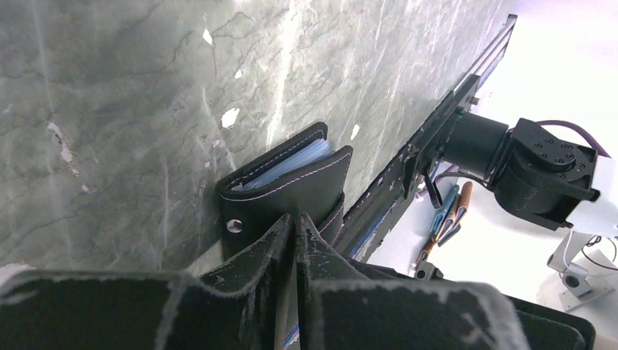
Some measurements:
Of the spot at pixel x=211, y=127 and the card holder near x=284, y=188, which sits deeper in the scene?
the card holder near x=284, y=188
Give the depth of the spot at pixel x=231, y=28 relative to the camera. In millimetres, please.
102 mm
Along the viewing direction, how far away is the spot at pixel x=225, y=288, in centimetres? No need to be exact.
7 cm
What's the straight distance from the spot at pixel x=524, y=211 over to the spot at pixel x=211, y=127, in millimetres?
352 mm
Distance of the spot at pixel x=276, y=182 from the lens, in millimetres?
133 mm
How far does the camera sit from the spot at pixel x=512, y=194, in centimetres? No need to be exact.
34 cm
